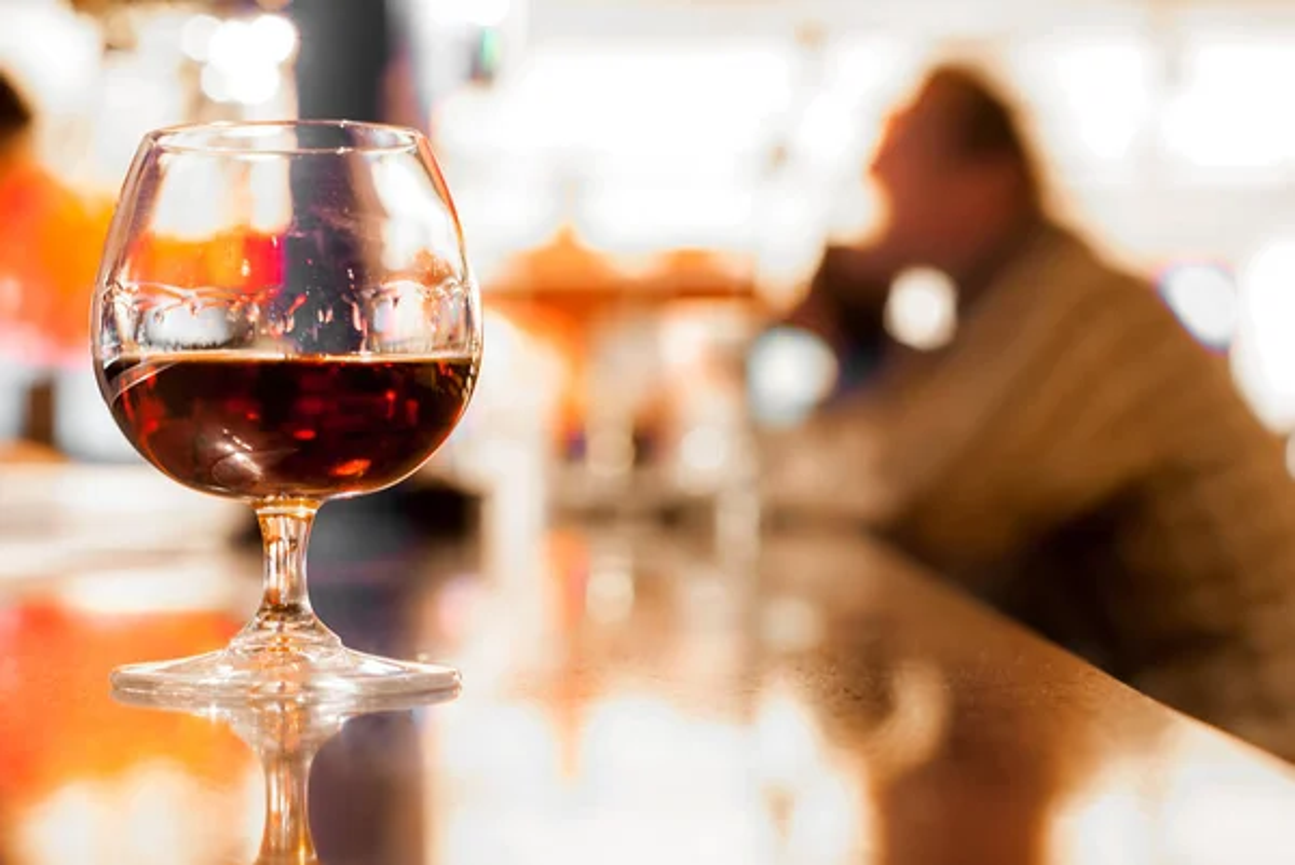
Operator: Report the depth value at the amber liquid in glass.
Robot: 616 mm
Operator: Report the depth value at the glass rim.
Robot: 625 mm
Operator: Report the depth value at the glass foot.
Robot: 604 mm
